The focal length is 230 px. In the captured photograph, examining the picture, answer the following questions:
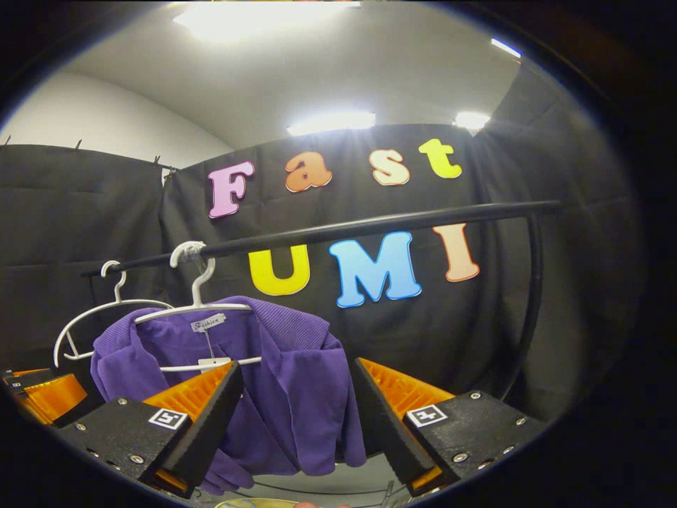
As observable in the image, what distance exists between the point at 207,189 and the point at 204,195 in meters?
0.048

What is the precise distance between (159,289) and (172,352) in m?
1.120

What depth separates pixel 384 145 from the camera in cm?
102.9

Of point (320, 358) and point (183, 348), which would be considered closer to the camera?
point (183, 348)

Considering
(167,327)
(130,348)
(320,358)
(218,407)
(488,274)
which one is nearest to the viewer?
(218,407)

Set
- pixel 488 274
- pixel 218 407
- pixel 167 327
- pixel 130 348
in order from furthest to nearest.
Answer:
pixel 488 274, pixel 167 327, pixel 130 348, pixel 218 407

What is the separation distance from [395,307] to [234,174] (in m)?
1.122

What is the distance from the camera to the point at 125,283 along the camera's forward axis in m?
0.810

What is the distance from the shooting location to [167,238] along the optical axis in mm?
1088

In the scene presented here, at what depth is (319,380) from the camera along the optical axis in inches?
11.91

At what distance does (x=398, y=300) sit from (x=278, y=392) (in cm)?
73.6

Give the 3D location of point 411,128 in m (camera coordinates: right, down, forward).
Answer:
(0.444, -0.784, 1.041)

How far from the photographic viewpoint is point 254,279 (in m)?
0.989

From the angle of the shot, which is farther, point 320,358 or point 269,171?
point 269,171

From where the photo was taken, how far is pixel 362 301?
0.938 meters

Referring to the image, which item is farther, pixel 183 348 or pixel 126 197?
pixel 126 197

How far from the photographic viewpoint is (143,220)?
1040mm

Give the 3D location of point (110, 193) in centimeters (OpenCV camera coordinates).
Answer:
(-135.5, -45.1, 78.9)

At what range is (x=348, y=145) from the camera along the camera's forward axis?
1024mm

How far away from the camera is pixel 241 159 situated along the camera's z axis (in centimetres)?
108.8

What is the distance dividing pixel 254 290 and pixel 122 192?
1.171 metres

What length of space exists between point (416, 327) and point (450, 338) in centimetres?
21.0

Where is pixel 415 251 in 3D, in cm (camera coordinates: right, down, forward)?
(34.0, -1.3, 94.9)
